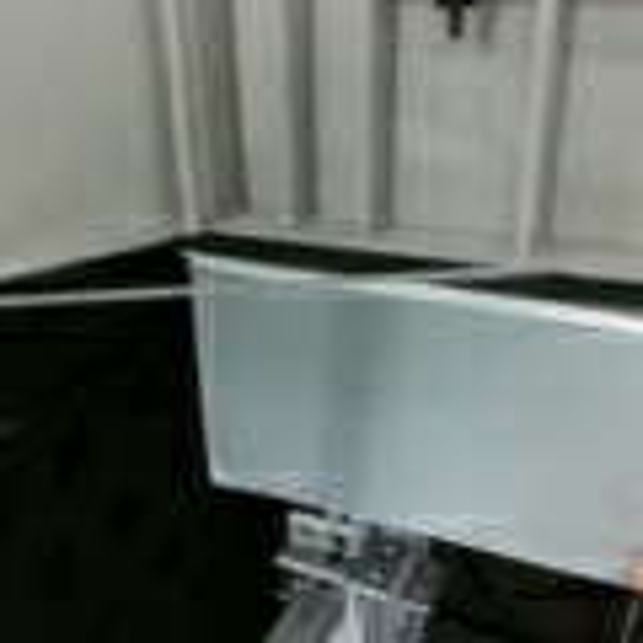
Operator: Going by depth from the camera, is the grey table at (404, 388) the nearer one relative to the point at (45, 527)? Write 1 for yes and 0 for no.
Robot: 1
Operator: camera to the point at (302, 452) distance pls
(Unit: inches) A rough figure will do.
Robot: 18 inches.
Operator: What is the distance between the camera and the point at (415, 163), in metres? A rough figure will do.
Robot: I'd say 0.28 metres.
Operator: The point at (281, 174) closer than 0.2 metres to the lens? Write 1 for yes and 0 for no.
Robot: 0
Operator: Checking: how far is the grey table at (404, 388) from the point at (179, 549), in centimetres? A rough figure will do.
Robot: Roughly 30 centimetres in a straight line.
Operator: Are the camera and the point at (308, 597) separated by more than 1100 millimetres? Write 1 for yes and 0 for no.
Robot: 0
